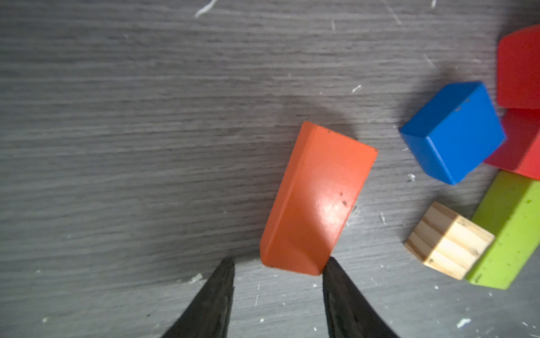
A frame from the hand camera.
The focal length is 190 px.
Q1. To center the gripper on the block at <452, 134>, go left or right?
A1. right

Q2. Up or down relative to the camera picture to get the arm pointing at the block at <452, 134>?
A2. up

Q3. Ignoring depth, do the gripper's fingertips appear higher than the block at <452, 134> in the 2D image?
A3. no

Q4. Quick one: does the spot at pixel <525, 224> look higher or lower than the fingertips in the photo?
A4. higher

